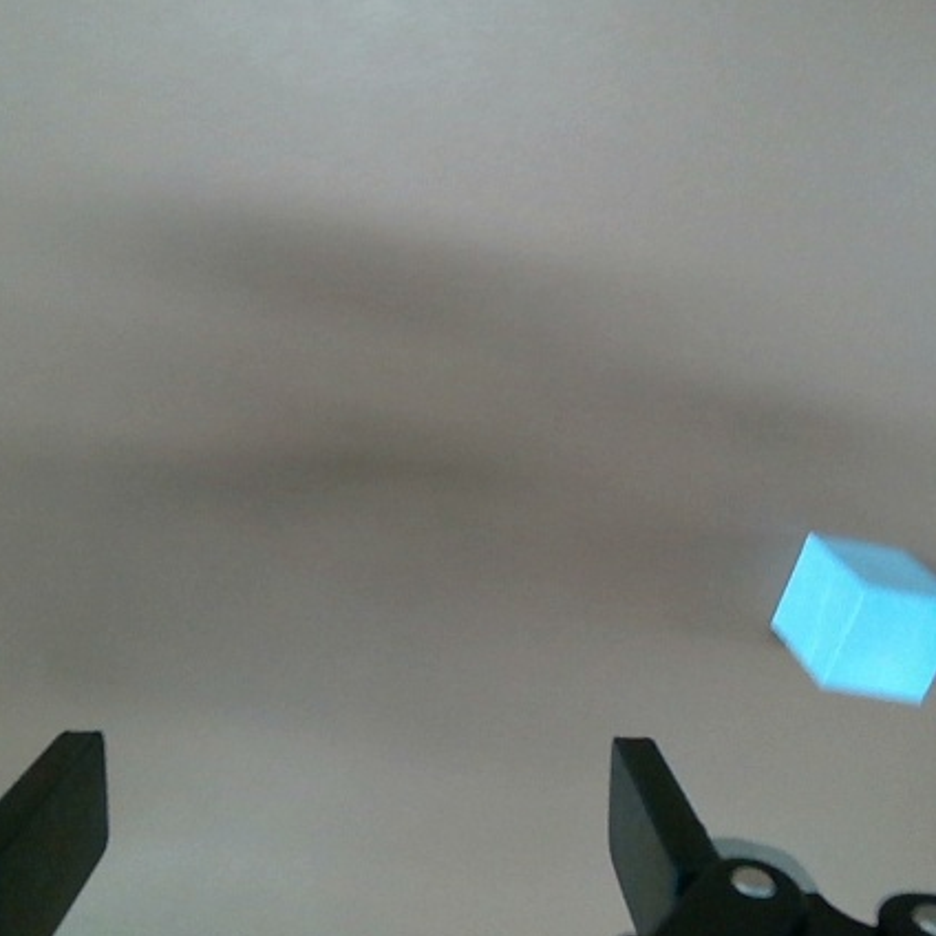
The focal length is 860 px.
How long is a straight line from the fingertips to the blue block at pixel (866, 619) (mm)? About 367 mm
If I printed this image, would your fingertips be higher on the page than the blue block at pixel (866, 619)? No
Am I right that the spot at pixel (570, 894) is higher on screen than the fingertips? No
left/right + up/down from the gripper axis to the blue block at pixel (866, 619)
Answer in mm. 242 mm to the right, 59 mm down
